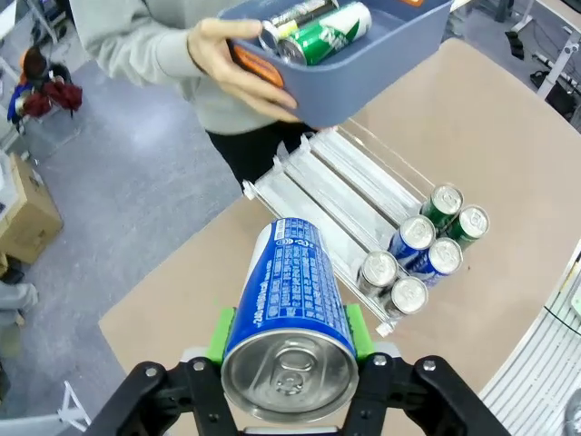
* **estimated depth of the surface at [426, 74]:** 722 mm
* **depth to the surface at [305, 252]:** 153 mm
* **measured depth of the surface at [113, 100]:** 2061 mm
